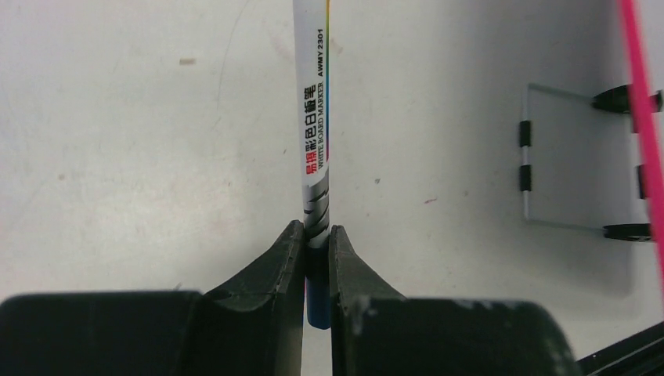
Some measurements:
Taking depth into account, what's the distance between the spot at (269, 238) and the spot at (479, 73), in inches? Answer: 10.6 inches
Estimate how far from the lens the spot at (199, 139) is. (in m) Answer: 0.265 metres
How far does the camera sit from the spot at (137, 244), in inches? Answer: 9.7 inches
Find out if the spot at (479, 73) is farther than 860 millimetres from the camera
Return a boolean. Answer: false
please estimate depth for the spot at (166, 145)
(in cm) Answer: 25.8 centimetres
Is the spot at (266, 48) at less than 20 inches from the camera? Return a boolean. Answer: true
